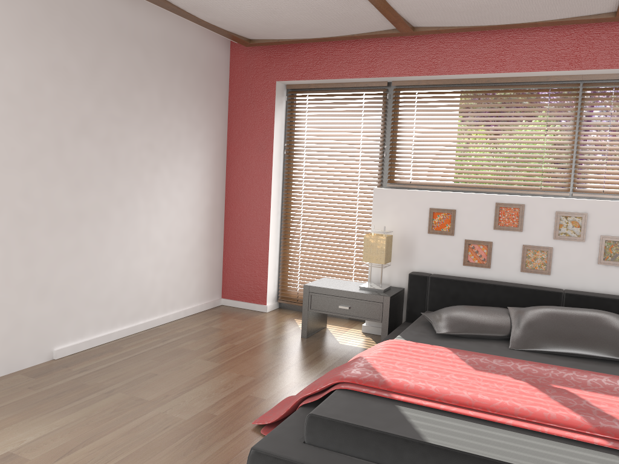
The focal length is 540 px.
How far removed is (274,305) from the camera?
16.7 ft

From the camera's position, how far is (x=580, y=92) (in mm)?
3961

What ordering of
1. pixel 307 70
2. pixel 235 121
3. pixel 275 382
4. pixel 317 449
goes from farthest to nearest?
pixel 235 121
pixel 307 70
pixel 275 382
pixel 317 449

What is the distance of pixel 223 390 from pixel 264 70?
2.93 metres

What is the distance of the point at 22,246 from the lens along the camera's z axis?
320 centimetres

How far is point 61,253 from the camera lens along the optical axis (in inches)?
136

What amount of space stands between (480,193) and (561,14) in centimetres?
136

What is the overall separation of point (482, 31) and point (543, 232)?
157 centimetres

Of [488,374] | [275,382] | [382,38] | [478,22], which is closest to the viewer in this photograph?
[488,374]

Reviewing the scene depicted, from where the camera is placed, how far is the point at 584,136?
3989 millimetres

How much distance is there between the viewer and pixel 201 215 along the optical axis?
4.78 meters

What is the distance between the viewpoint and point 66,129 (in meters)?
3.41

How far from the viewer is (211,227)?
493cm

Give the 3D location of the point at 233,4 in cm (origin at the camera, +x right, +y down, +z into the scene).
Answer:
(-49, -146, 345)

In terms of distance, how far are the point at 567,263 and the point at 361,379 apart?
2138 mm

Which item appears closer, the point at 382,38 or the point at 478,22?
the point at 478,22

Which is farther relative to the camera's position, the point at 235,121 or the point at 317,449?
the point at 235,121

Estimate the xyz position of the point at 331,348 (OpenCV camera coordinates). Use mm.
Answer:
(164, 868, 3977)

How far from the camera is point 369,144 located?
15.2 ft

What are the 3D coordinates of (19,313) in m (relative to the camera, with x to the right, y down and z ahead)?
(-1.74, 0.49, 3.22)

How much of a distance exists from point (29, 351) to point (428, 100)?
136 inches

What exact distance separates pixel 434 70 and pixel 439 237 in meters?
1.31

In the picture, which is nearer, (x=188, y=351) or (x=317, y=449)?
(x=317, y=449)
